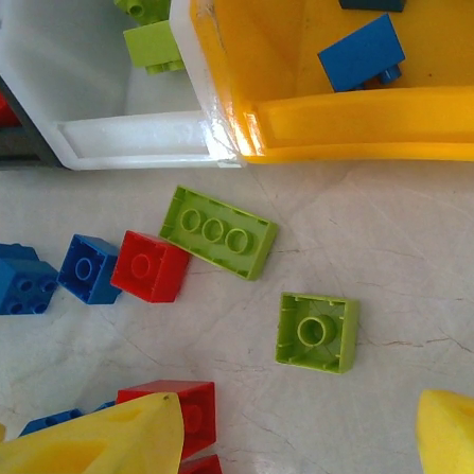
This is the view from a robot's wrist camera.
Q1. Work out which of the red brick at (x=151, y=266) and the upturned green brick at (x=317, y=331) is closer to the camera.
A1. The upturned green brick

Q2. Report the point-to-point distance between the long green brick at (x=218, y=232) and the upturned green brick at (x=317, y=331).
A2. About 3.0 in

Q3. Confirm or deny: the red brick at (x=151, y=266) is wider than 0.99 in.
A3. Yes

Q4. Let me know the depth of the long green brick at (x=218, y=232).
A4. About 8.8 in

